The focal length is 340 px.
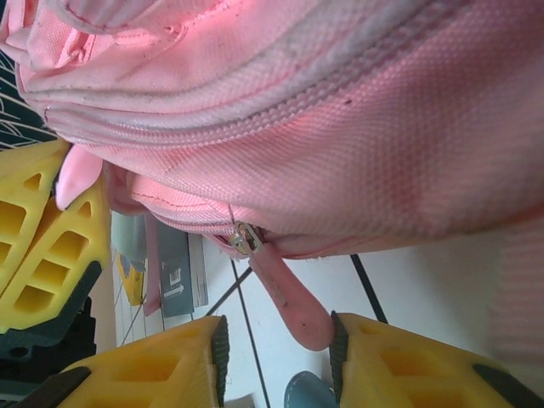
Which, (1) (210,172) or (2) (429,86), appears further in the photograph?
(1) (210,172)

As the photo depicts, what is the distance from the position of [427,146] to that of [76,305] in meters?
0.14

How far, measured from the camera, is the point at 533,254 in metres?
0.08

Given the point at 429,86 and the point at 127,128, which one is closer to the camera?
the point at 429,86

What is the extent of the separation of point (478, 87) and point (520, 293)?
0.167 ft

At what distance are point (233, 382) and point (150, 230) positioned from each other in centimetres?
18.5

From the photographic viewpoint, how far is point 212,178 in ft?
0.29

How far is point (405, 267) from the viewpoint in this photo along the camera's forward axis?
10.9cm

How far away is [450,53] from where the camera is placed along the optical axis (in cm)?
6.4

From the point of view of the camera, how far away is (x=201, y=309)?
0.872ft

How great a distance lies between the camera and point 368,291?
0.12 m

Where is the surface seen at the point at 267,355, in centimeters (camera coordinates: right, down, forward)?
(-0.2, 8.0, 18.1)

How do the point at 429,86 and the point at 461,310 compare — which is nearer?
the point at 429,86

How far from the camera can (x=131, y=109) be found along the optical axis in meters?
0.09

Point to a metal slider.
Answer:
[245, 237]

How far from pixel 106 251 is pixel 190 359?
0.09 meters

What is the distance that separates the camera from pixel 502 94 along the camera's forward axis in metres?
0.07

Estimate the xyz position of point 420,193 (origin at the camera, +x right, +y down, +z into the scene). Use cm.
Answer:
(3.2, -0.3, 7.1)
